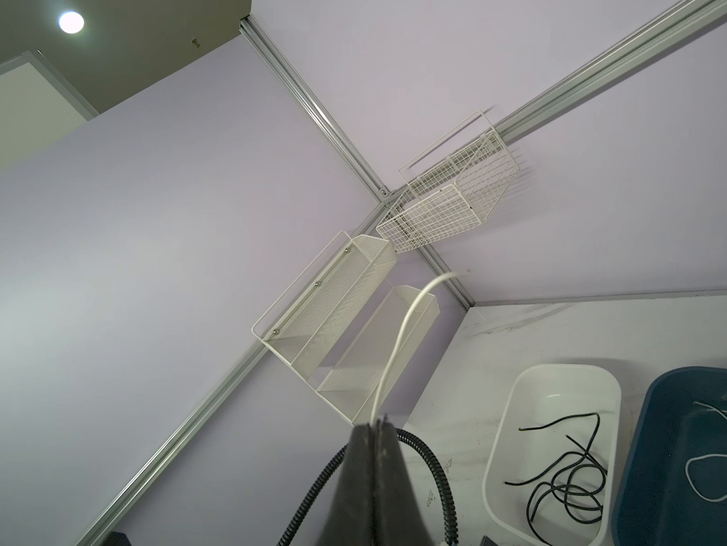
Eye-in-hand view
Work out how far the white tub at [501, 440] is from the camera's viewpoint.
Answer: about 499 mm
I'm checking: the spot at pixel [127, 233] further than 900 mm from the camera?
Answer: no
Could you work out the distance between the white tub at [501, 440] and the spot at pixel [343, 119]?
Answer: about 734 mm
